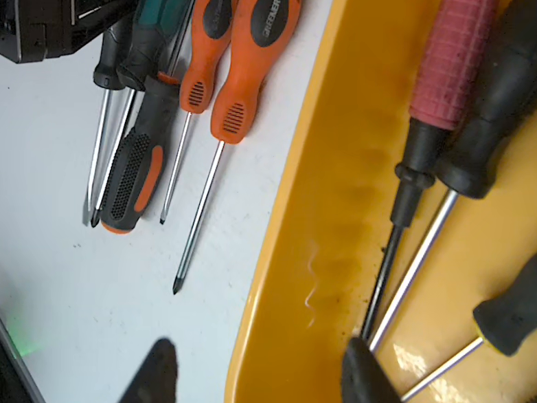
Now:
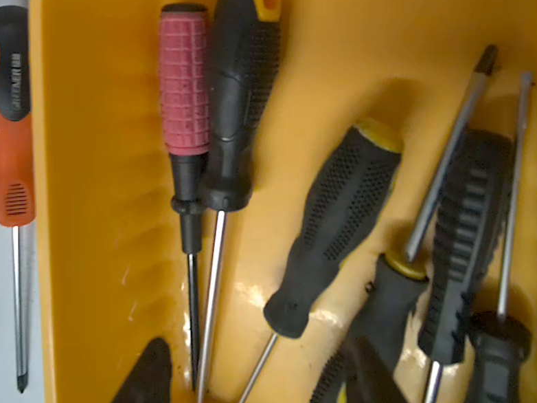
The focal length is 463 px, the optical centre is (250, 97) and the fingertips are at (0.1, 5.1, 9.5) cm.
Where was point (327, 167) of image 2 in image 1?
out of view
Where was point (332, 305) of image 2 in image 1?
out of view
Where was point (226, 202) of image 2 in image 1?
[468, 184]
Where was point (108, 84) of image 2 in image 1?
[382, 30]
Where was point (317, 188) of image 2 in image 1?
out of view
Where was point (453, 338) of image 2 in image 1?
out of view
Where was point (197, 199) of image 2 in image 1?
[428, 173]
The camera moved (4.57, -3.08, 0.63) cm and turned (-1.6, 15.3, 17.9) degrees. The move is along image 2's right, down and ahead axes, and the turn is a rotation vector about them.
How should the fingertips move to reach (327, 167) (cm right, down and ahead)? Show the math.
In image 1: out of view, so can't triangulate
Depth ≈ 15.5 cm
Right of the camera = (x - centre x) * depth / focal length = (327 - 250) * 15.5 / 463 = 2.6 cm
Down from the camera = (y - centre y) * depth / focal length = (167 - 97) * 15.5 / 463 = 2.3 cm
Offset = (right, down, depth) - fingertips = (2.6, 2.3, 15.5) - (0.1, 5.1, 9.5) = (2.5, -2.8, 6.0) cm
Between the fingers? no
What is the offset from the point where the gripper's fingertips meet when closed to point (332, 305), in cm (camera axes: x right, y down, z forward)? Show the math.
In image 1: out of view, so can't triangulate
Depth ≈ 18.2 cm
Right of the camera ≈ 3.2 cm
Down from the camera ≈ 7.6 cm
Offset = (right, down, depth) - fingertips = (3.2, 7.6, 18.2) - (0.1, 5.1, 9.5) = (3.1, 2.5, 8.7) cm
Between the fingers? no
